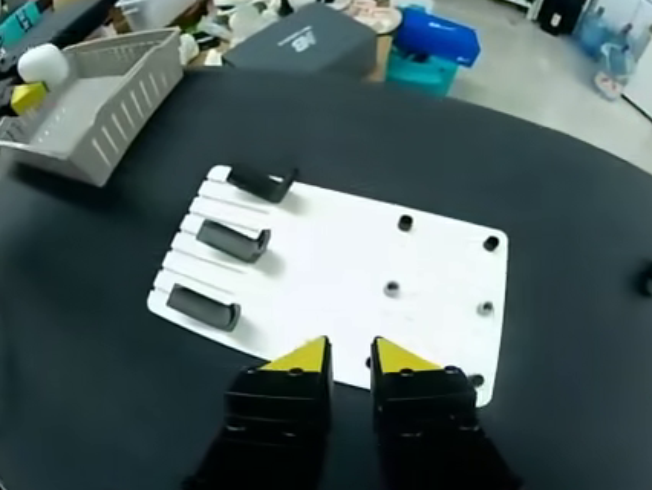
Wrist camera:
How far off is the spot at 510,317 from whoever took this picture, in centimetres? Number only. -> 24
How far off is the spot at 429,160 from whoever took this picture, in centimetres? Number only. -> 32
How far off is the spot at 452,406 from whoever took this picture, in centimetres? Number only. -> 7
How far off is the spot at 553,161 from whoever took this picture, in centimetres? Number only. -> 31
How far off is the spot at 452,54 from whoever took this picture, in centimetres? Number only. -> 105
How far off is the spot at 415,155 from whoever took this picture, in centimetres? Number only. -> 32
